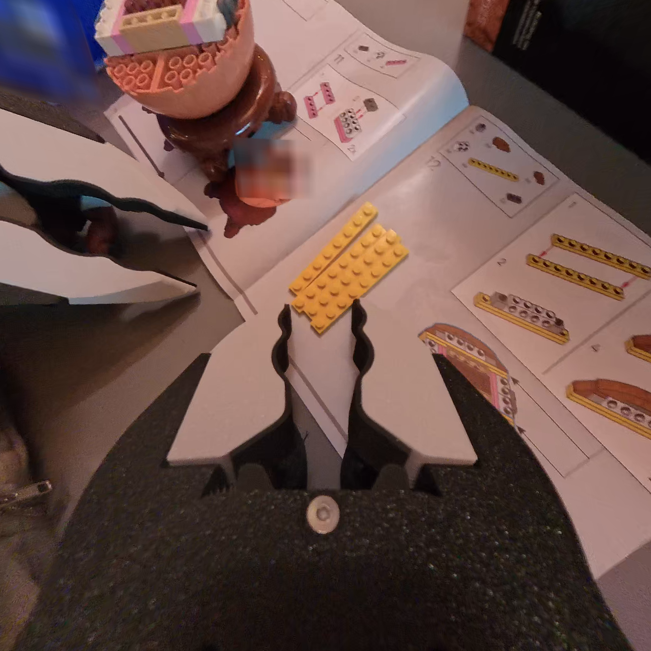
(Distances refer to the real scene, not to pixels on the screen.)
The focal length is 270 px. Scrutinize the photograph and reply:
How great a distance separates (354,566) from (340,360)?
0.337 feet

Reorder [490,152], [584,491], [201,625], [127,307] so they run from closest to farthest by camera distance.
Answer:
[201,625] → [584,491] → [490,152] → [127,307]

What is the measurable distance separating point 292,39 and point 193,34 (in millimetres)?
102

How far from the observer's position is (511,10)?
0.138 metres

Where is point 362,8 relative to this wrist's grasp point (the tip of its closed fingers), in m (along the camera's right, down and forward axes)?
(0.026, -0.203, 0.040)

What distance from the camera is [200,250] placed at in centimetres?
17.1

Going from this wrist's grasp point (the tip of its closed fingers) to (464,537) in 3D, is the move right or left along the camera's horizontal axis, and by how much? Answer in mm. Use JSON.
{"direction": "right", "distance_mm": 25}

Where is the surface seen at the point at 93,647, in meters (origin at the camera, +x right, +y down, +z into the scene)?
(-0.031, 0.043, 0.036)

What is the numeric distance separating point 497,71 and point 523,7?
2.5 cm

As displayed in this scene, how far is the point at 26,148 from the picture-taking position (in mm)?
119

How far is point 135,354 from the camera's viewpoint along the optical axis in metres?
0.169

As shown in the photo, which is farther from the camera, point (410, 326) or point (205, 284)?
point (205, 284)

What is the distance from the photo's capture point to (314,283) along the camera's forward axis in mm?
150

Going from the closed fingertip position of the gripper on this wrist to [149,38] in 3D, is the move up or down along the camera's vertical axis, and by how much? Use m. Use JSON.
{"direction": "up", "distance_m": 0.123}

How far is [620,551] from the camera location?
10.8 centimetres

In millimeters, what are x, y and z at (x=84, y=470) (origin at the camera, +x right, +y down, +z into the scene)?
(-142, 85, 161)

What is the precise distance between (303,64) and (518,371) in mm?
230

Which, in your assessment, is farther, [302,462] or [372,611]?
[302,462]

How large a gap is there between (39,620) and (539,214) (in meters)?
0.205

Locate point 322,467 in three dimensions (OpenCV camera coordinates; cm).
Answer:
(-0.1, 7.1, 13.6)

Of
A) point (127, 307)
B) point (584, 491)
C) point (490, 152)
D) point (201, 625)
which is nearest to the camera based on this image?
point (201, 625)

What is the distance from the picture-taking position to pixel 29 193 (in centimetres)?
14.0

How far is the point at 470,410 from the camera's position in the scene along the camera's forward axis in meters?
0.073

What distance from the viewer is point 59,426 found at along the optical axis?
17.0cm

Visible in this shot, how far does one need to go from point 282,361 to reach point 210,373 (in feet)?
0.089

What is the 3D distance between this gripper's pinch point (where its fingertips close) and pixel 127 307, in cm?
13.1

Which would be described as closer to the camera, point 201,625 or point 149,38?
point 201,625
